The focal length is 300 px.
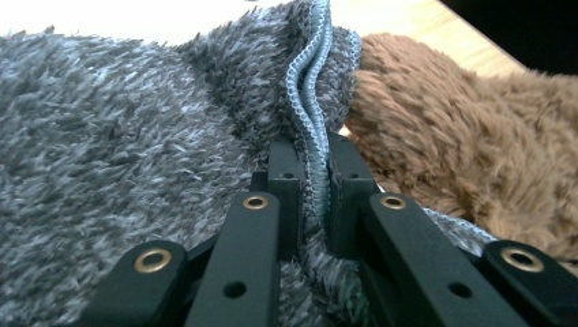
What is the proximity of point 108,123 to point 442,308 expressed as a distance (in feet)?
0.516

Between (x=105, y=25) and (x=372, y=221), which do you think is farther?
(x=105, y=25)

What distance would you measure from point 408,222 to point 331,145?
0.042 meters

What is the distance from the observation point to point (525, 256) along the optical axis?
0.196ft

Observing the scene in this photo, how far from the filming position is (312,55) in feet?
0.344

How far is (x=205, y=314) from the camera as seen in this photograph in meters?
0.046

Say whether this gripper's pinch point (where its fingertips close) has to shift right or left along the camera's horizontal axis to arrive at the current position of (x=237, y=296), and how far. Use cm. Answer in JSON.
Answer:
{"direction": "left", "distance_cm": 2.0}

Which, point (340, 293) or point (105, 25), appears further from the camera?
point (105, 25)

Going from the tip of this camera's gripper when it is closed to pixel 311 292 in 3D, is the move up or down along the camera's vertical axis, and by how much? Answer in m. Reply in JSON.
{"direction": "down", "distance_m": 0.032}

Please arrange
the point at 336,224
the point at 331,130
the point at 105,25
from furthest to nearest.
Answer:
1. the point at 105,25
2. the point at 331,130
3. the point at 336,224

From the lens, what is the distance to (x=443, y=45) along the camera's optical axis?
0.360 m

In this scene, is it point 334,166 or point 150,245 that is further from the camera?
point 334,166

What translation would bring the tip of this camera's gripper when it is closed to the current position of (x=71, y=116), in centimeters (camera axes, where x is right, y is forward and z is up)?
(-12.0, 3.6, 3.0)

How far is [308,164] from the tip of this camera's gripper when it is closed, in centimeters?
1.3

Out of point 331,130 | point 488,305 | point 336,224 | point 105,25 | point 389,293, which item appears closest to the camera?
point 488,305

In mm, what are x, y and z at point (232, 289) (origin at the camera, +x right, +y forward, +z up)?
(-10, 53, -23)

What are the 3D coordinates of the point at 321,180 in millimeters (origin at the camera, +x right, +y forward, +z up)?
(11, 99, -6)

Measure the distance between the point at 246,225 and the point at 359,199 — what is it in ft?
0.110

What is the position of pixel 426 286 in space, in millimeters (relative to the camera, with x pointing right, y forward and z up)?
(24, 50, -21)

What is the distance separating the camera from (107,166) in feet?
0.461

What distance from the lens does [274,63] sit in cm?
11.7

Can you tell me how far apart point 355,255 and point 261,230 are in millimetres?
36

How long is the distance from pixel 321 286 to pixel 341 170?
3.5 centimetres

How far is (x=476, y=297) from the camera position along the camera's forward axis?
47 mm

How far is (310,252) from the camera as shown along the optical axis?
3.62 inches

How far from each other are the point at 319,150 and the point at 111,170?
0.340ft

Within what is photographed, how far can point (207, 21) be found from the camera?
28.9 cm
